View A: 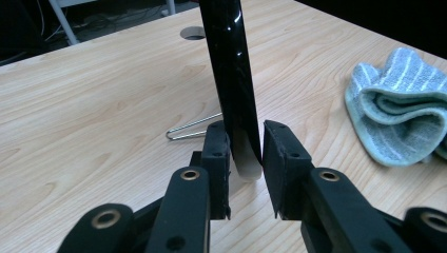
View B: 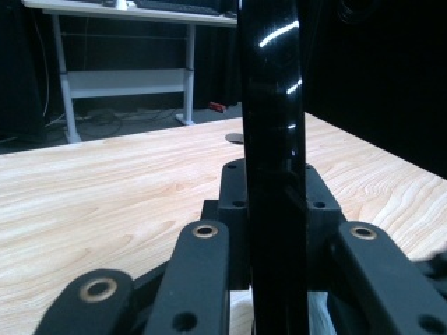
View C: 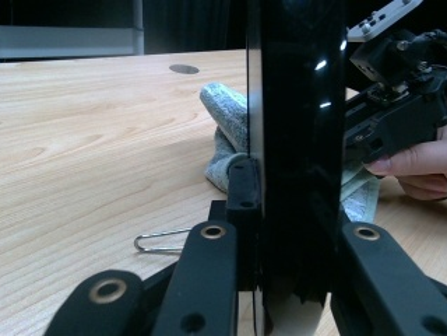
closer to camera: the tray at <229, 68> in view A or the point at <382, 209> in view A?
The tray at <229, 68> in view A.

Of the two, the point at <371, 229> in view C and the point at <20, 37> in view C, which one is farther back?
The point at <20, 37> in view C.

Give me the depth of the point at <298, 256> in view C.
About 6.6cm.

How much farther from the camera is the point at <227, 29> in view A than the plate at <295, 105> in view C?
2.6cm.

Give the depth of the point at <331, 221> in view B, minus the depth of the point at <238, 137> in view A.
-3.0cm.

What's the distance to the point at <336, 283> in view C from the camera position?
About 7.4cm.

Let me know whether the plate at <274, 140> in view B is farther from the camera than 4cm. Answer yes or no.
Yes.

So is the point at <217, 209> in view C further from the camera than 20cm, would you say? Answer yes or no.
No.

